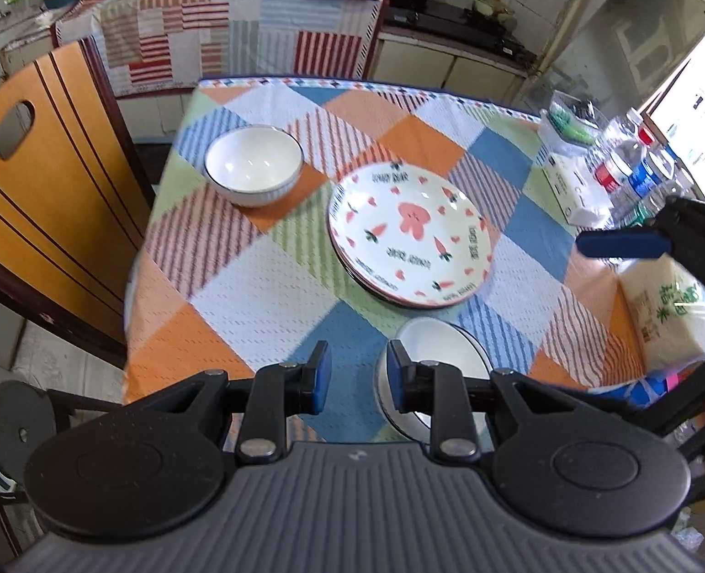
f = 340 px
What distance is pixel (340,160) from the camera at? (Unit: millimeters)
approximately 469 millimeters
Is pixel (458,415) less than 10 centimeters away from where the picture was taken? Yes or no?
yes
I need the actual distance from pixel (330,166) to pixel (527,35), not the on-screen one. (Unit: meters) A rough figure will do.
approximately 1.54 meters
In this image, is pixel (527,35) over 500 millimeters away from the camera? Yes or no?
yes
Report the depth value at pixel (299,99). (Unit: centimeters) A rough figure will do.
approximately 52 centimeters
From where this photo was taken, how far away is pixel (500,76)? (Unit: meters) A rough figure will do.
approximately 1.22 meters
